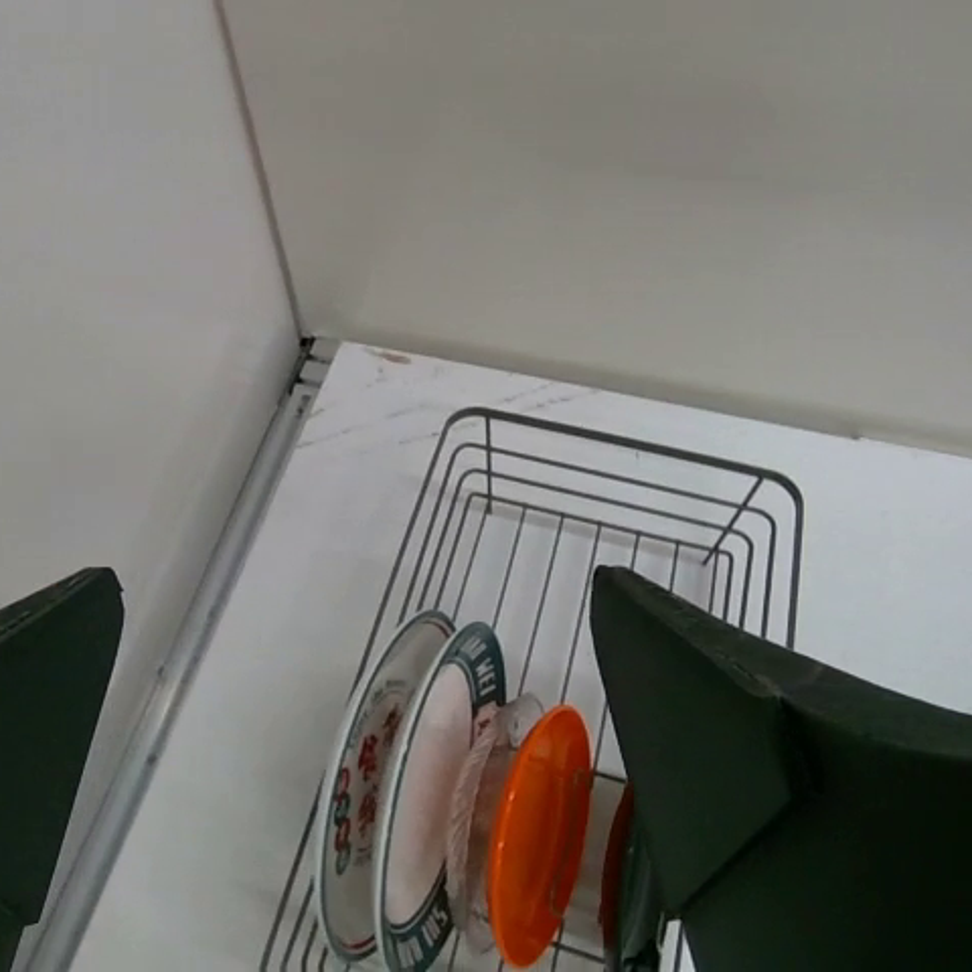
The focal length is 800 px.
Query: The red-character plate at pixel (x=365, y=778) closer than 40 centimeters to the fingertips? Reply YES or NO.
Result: YES
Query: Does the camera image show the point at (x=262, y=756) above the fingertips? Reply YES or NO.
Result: NO
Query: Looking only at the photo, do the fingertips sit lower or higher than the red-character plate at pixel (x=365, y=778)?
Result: higher
